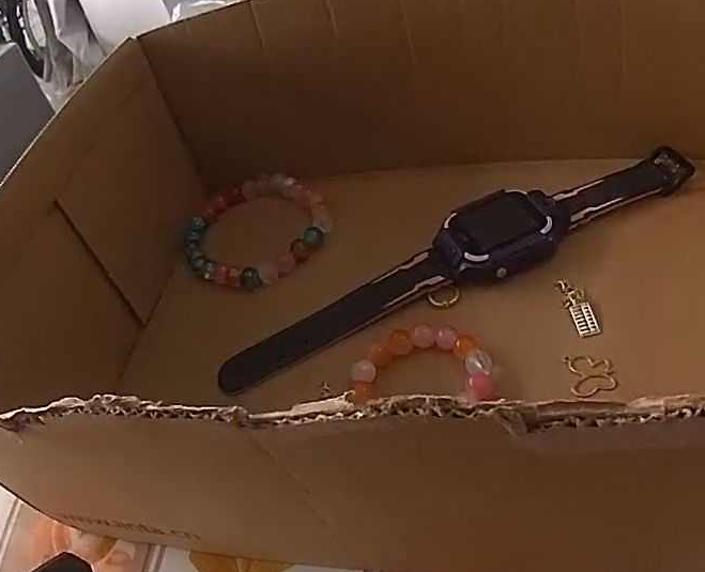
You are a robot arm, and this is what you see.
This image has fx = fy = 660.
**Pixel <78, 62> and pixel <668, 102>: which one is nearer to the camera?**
Pixel <668, 102>.

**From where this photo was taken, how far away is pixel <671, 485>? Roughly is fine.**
12 cm.

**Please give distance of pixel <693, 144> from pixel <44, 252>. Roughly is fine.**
31 cm.

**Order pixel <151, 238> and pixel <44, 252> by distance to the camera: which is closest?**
Pixel <44, 252>.

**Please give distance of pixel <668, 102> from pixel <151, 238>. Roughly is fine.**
27 cm.

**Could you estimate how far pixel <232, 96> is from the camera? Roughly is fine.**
34 cm.

